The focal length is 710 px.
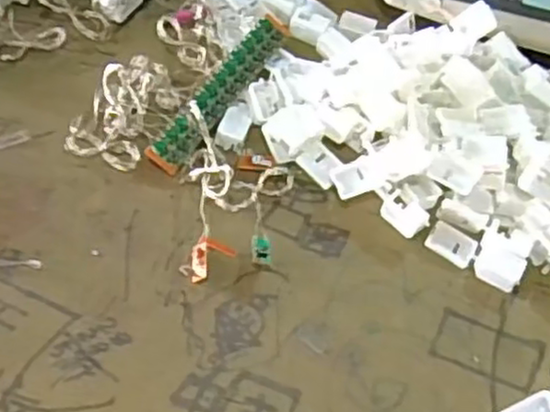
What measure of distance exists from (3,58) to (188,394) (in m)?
0.25

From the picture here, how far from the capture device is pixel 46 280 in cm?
38.0

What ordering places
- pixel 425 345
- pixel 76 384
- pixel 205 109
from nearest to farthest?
pixel 76 384
pixel 425 345
pixel 205 109

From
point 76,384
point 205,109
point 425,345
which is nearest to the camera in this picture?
point 76,384

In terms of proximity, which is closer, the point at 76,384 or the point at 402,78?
the point at 76,384

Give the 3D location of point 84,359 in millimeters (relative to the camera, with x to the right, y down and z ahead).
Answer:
(-99, 80, 363)

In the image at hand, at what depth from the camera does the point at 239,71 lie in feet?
1.48

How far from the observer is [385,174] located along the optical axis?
0.43 metres

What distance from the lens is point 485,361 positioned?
1.295 feet

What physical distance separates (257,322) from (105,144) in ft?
0.47

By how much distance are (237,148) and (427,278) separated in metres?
0.14

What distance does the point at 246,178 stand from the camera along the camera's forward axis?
43.2 centimetres

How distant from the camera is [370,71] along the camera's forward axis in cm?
45.9

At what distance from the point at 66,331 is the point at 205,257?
85mm

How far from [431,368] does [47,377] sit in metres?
0.20

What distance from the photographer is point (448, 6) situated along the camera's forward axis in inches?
19.60

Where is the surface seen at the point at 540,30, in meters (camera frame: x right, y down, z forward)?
(0.175, -0.117, 0.490)

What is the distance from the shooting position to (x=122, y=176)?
42.1 centimetres

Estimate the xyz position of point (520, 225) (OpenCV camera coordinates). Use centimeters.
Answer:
(14.3, 1.2, 43.0)

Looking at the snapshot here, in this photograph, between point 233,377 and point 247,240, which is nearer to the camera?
point 233,377

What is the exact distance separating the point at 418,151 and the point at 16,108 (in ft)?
0.82

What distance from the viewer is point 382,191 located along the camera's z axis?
428mm
